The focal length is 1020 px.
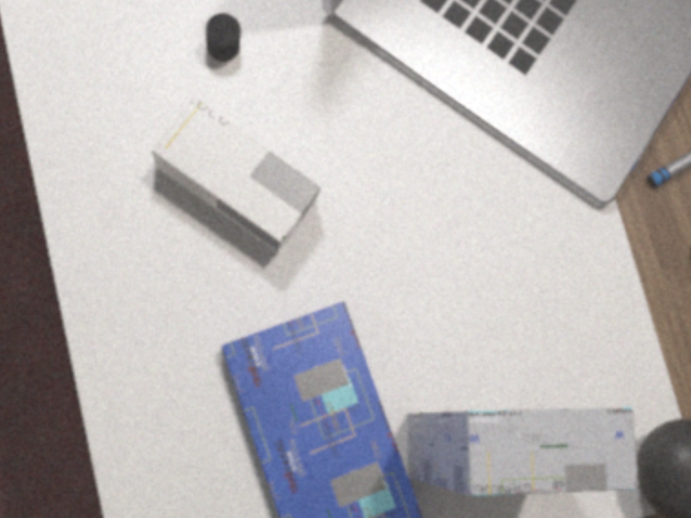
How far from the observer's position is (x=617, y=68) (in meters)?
0.716

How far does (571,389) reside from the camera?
2.259 feet

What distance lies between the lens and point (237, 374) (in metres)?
0.645

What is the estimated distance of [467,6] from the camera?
0.710 metres

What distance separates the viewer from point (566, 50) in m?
0.713

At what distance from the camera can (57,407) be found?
1340 mm

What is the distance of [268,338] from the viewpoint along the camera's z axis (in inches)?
25.60
